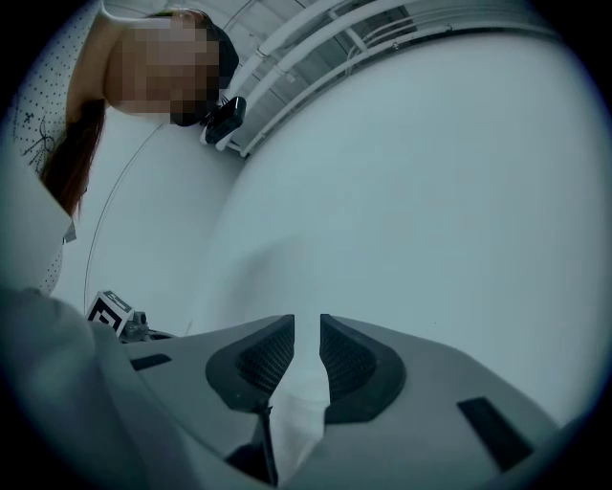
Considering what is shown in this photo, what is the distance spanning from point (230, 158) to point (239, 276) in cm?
151.3

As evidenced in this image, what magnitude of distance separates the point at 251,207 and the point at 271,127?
3.207 ft

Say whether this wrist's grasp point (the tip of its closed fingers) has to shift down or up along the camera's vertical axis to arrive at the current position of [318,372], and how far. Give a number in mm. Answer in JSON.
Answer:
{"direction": "down", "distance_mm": 104}

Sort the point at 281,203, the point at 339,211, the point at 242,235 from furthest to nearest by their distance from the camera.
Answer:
the point at 242,235 > the point at 281,203 > the point at 339,211

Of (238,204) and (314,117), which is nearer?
(314,117)

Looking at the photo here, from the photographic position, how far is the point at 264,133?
104.1 cm

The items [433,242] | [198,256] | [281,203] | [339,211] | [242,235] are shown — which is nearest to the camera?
[433,242]

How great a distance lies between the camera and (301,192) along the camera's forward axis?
309 mm

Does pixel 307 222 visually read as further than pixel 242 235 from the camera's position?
No

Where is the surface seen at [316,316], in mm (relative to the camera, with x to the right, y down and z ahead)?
(14, 93, 174)

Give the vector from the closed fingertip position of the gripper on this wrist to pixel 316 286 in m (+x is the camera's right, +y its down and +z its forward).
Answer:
(0.021, 0.005, 0.086)

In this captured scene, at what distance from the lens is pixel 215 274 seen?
0.537 m

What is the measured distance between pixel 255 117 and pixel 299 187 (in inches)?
61.18

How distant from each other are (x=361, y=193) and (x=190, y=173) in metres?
1.434

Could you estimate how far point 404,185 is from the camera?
0.509 ft

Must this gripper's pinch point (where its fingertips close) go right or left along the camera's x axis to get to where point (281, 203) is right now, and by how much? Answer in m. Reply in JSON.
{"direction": "left", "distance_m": 0.056}

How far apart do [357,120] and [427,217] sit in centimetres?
32.7

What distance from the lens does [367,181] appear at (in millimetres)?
197

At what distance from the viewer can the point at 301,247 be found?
242 mm

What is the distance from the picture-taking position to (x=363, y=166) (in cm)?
21.4

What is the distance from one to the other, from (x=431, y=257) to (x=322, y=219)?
161mm

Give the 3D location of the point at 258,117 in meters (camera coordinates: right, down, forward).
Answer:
(-0.499, -1.324, 1.180)

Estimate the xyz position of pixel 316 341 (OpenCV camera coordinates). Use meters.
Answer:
(0.012, 0.122, 0.161)

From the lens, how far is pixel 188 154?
981 mm

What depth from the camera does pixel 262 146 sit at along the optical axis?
1.021m

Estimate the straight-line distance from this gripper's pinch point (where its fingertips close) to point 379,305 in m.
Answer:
0.085

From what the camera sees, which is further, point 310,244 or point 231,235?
point 231,235
